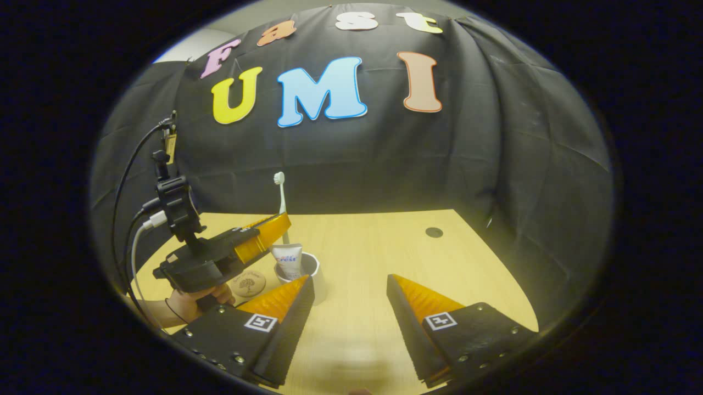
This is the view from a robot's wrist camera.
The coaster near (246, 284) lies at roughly 29.2 cm from the camera.
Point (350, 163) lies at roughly 63.5 cm from the camera.
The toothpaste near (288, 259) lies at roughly 21.7 cm from the camera.
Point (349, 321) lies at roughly 23.1 cm from the camera.
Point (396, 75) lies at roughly 46.4 cm from the camera.
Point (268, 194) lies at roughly 72.7 cm from the camera.
